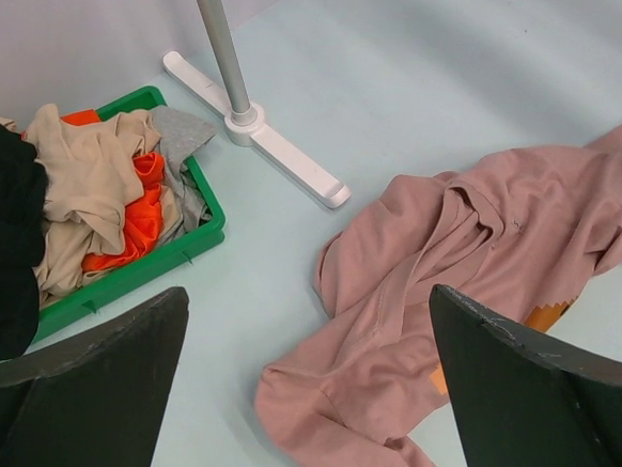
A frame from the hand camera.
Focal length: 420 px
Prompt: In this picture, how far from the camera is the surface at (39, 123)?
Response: 47.7 centimetres

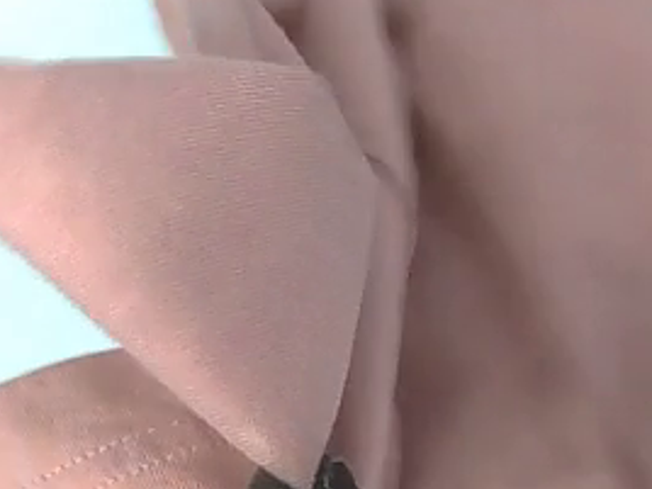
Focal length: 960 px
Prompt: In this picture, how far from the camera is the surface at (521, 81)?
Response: 31.1 centimetres

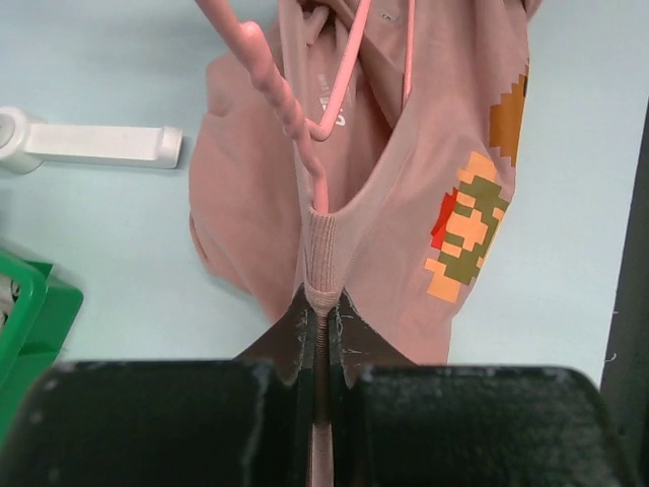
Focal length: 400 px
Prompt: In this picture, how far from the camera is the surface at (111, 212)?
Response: 34.4 centimetres

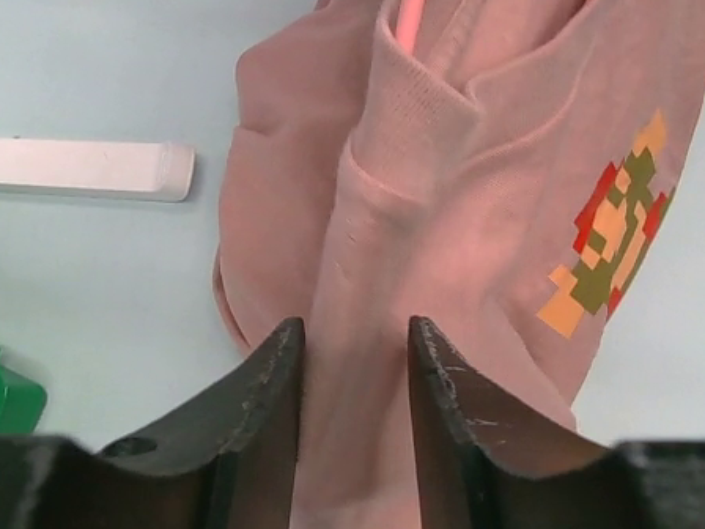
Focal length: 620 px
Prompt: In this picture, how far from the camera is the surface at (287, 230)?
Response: 27.6 centimetres

